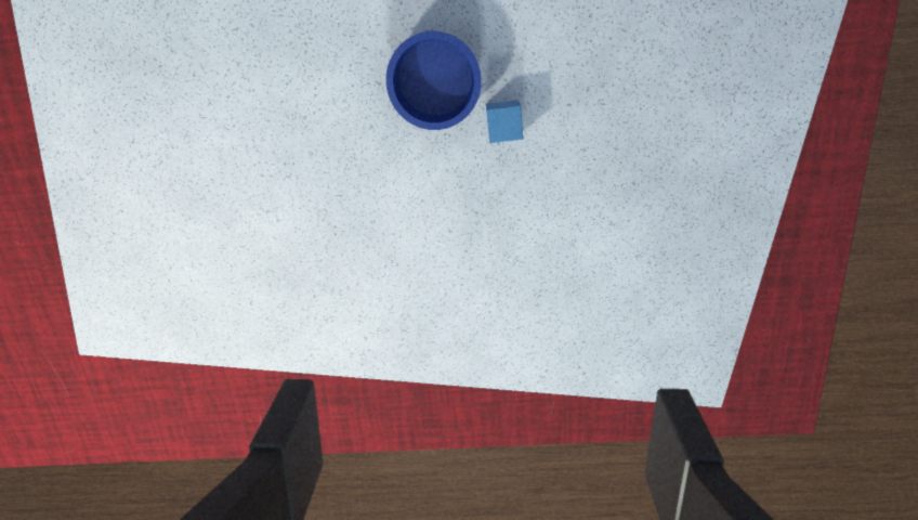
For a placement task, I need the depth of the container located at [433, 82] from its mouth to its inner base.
about 0.02 m

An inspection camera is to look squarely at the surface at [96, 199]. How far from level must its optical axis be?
about 90 deg

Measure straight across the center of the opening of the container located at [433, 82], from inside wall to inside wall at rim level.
about 0.05 m

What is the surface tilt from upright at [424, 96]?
about 90 deg

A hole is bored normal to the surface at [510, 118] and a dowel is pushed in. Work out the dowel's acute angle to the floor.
about 90 deg

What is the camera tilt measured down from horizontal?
about 67 deg

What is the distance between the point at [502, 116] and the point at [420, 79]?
about 0.06 m

